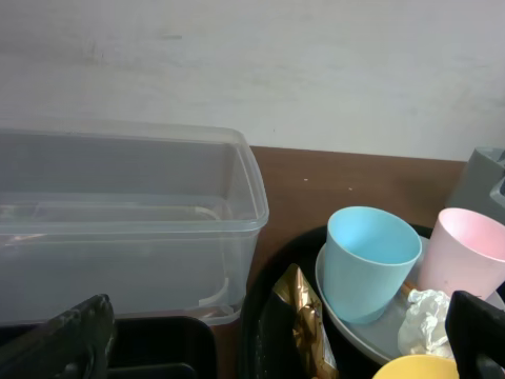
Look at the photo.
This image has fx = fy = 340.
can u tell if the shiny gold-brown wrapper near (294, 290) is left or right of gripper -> right
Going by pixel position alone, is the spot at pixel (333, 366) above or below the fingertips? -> below
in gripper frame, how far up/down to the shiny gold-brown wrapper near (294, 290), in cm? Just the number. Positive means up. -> -14.2
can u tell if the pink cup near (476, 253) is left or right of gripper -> right
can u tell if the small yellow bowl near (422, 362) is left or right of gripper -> right
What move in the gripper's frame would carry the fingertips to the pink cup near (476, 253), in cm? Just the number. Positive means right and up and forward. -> (16.2, -9.9, 16.2)
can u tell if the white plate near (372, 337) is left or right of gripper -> right
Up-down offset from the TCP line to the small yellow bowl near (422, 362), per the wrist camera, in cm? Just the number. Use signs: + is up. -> -13.9
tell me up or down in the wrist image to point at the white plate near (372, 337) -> down
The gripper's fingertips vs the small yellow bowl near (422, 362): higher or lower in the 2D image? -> higher
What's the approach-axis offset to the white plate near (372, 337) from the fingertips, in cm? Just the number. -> 14.5
